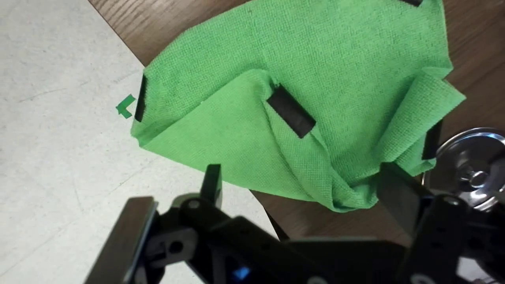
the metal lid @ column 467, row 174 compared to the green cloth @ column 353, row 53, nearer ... The green cloth.
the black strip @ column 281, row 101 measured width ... 2 centimetres.
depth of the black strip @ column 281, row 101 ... 25 centimetres.
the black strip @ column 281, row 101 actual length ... 5 centimetres.
